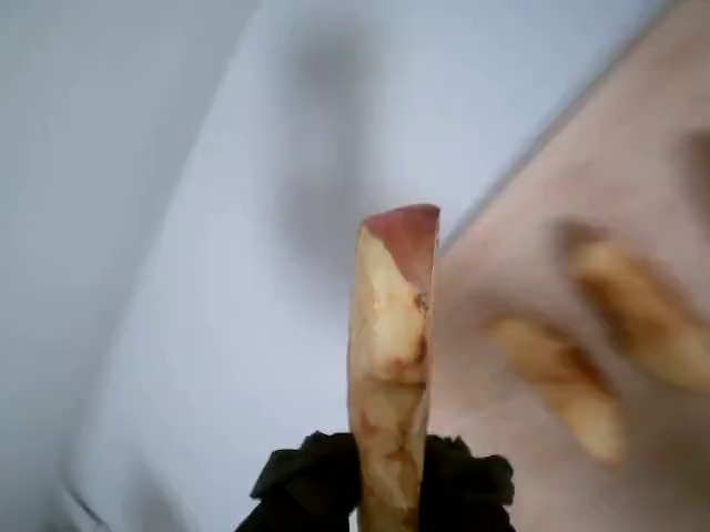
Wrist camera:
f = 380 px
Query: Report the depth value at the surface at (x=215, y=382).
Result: 320 mm
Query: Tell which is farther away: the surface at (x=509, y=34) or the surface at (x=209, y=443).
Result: The surface at (x=209, y=443)
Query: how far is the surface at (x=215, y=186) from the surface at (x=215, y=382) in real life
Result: 158 mm
